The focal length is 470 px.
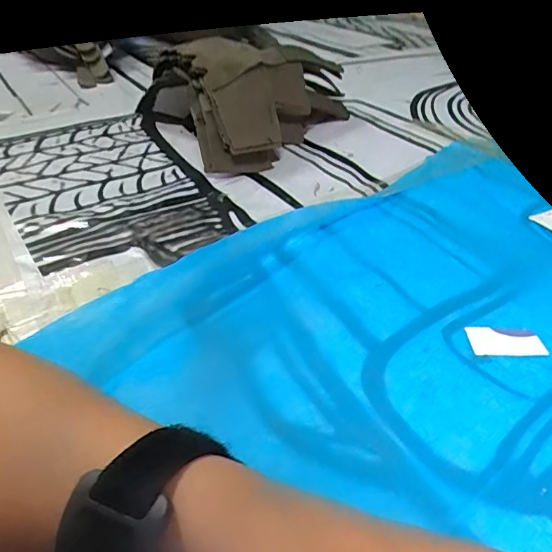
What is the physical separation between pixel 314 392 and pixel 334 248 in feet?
0.44

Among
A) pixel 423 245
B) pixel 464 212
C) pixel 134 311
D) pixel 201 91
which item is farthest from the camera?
pixel 201 91

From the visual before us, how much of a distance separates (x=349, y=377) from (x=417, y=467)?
60 mm

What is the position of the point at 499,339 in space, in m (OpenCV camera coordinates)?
(0.140, 0.040, 0.292)

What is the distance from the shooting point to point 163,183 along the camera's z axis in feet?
1.58

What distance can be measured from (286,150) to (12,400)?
0.39 m

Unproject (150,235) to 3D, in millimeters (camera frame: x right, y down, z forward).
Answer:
(-102, -33, 379)

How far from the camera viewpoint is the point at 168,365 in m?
0.27

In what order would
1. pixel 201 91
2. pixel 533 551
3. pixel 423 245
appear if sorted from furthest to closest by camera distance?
pixel 201 91
pixel 423 245
pixel 533 551

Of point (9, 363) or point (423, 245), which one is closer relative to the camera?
point (9, 363)

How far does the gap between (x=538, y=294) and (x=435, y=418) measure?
14.3 cm

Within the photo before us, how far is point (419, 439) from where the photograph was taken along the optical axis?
23.4cm

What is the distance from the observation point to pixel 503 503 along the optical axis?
210 mm

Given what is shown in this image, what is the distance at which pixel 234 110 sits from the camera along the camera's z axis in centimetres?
43.9

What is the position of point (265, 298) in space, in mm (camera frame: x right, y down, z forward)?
(-7, 15, 314)

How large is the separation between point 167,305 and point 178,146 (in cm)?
34.1

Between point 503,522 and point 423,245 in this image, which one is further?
point 423,245

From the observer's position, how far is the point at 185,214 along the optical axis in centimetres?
40.6

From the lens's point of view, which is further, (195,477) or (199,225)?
(199,225)

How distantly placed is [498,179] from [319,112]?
9.68 inches

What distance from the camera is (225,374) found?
26.4cm

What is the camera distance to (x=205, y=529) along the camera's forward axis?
0.418 ft

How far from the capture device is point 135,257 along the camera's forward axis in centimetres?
36.0
